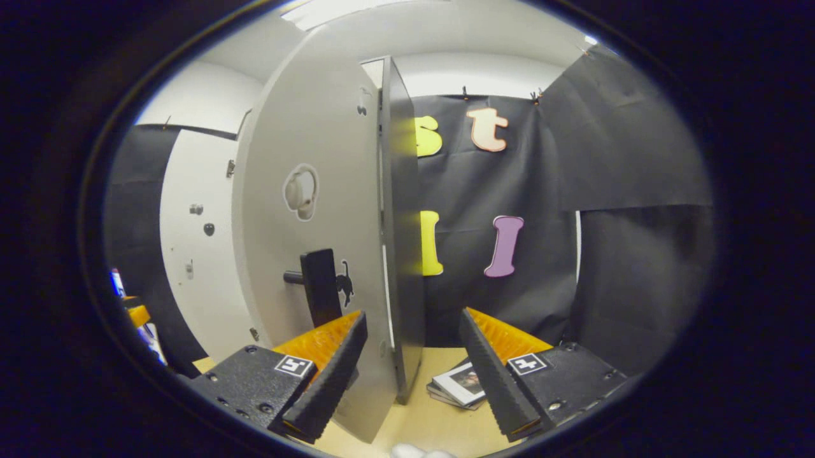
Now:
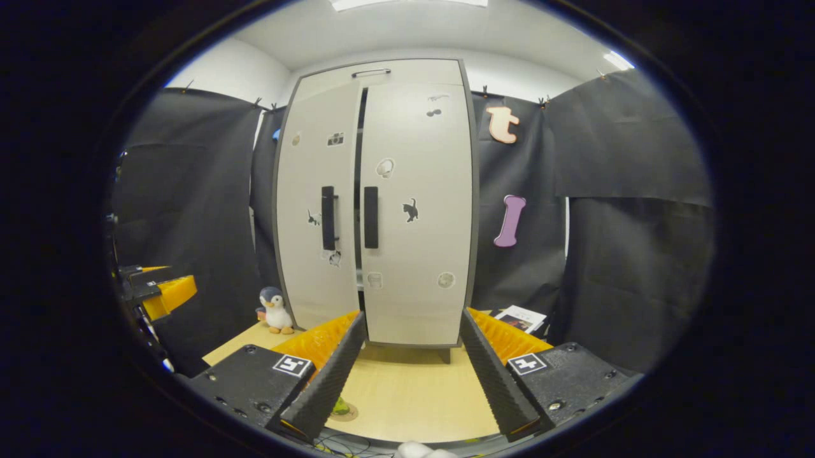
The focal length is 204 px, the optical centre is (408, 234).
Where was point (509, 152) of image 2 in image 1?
[499, 163]
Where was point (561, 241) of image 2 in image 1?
[571, 264]
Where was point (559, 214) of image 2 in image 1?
[568, 232]
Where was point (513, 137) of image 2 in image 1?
[502, 143]
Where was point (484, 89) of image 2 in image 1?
[463, 90]
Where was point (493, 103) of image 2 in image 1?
[475, 105]
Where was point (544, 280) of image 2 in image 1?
[550, 310]
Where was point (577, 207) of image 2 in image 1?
[588, 222]
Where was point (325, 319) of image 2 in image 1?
hidden
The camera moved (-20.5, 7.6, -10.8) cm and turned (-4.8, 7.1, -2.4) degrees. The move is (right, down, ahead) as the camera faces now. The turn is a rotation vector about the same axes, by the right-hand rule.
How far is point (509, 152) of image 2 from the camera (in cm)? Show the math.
Same point in image 1: (499, 163)
Lens distortion: too large to triangulate
Depth ≈ 84.7 cm
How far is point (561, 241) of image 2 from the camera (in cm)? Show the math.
Same point in image 1: (571, 264)
Lens distortion: too large to triangulate
Depth ≈ 86.3 cm
